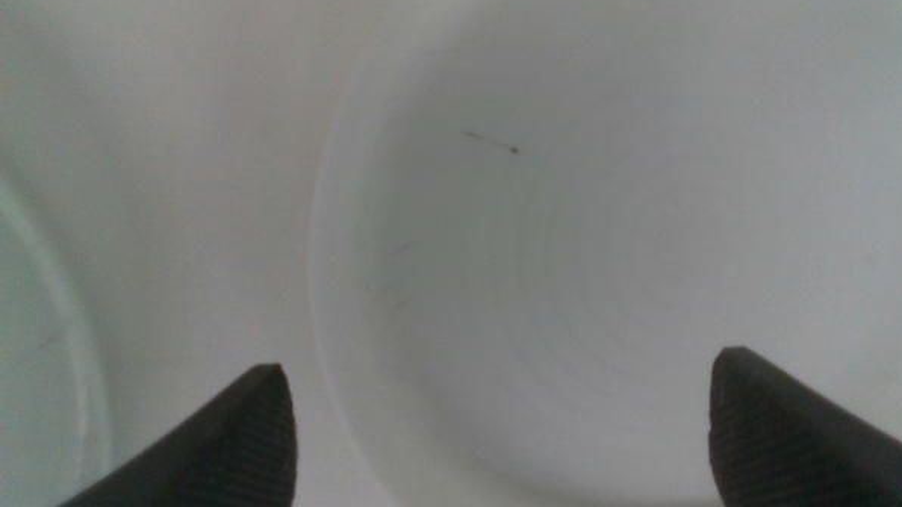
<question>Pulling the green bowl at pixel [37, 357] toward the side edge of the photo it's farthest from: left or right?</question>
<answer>Right.</answer>
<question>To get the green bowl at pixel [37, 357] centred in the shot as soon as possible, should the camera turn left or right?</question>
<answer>Left.</answer>
